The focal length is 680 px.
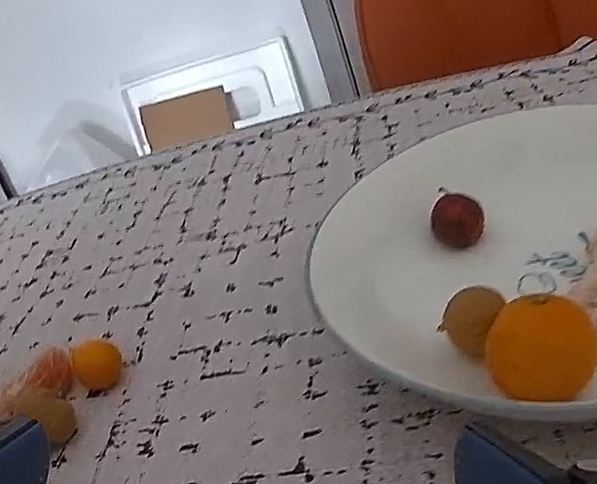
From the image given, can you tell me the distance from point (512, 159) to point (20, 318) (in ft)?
0.94

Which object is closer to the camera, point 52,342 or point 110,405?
point 110,405

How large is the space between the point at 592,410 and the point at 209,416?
0.498 feet

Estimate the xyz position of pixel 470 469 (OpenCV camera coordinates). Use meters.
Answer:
(0.032, 0.041, 0.116)

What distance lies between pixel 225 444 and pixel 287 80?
155.4 cm

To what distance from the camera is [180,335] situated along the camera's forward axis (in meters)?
0.32

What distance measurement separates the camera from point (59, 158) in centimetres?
169.7

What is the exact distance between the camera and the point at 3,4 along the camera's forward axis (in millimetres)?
1670

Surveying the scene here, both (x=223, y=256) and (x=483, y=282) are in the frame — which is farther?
(x=223, y=256)

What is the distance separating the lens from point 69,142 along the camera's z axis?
5.581 feet

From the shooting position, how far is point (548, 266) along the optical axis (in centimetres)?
27.4

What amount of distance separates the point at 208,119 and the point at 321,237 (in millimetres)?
1521

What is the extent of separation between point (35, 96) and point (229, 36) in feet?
1.94

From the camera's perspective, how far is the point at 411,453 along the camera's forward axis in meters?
0.22

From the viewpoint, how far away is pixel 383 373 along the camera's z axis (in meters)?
0.20

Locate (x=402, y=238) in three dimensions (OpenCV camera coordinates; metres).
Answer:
(0.047, -0.002, 0.303)

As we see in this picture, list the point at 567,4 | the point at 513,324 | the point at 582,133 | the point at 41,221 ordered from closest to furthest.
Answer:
the point at 513,324 < the point at 582,133 < the point at 41,221 < the point at 567,4

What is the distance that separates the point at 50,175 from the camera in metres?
1.69

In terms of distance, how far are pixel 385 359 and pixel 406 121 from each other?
0.26 m

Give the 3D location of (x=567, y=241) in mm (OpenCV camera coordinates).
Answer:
(119, -1, 284)

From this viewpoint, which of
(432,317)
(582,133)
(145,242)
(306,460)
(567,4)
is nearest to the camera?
(306,460)

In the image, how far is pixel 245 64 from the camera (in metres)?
1.71

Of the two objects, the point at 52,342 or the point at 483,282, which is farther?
the point at 52,342
